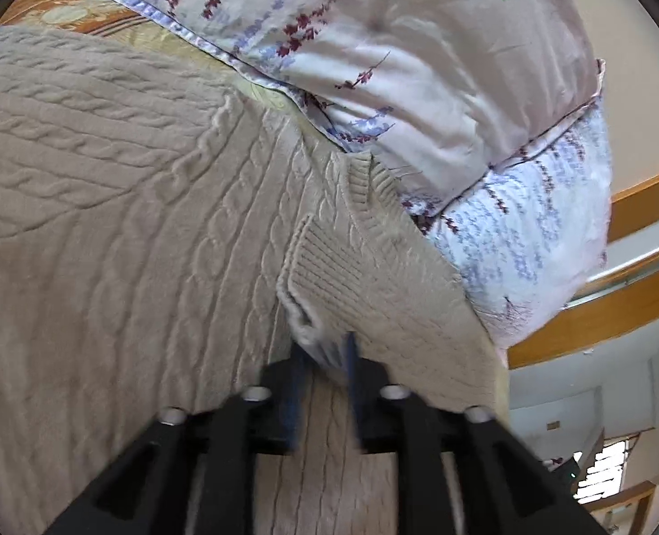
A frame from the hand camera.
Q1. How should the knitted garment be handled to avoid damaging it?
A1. Grip the fabric gently and move it slowly so that the knit does not snag or stretch.

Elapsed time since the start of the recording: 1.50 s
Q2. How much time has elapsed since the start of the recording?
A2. The elapsed time since the start of the recording is 1.50 s.

Q3. I want to know how far the surface at <487, 328> is from the camera.
A3. The distance between the lens and the surface at <487, 328> is 41.0cm.

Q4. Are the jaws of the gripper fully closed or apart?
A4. Apart.

Q5. What's the camera's distance to the sweater at <102, 206>?
A5. The camera's distance to the sweater at <102, 206> comes out to 7.2cm.

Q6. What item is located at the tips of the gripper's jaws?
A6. Part of a beige cable-knit garment.

Q7. Tell me how far it is between the sweater at <102, 206> and the surface at <109, 301>.
A7. The direct distance between the sweater at <102, 206> and the surface at <109, 301> works out to 3.5cm.

